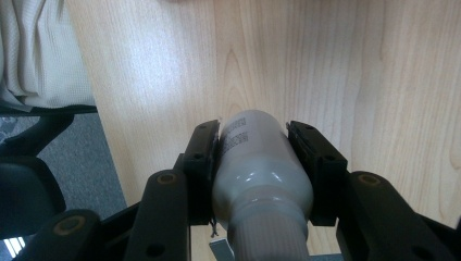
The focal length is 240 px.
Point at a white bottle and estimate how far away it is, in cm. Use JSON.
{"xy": [263, 195], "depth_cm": 6.6}
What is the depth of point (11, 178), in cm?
22.8
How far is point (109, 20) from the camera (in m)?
0.187
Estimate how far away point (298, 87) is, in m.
0.210
